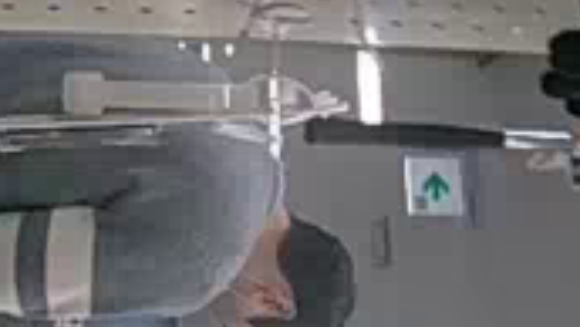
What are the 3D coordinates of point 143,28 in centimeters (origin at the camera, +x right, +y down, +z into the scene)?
(-10.1, -9.2, 49.0)

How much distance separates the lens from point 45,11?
1.486ft

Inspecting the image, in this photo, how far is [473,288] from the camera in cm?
272.6

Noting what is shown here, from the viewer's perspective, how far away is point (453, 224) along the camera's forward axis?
113.76 inches

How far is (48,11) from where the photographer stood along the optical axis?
0.453 metres

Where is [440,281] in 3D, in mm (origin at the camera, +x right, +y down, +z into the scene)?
(566, 456, 2921)

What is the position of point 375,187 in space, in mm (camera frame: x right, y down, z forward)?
(382, 108, 3451)

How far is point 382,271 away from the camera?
3.341m

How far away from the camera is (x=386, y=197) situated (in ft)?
11.160

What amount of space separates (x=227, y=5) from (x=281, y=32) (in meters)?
0.057

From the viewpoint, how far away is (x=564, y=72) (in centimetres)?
32.3

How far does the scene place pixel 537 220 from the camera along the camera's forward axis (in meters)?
2.473

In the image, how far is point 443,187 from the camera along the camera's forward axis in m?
2.936
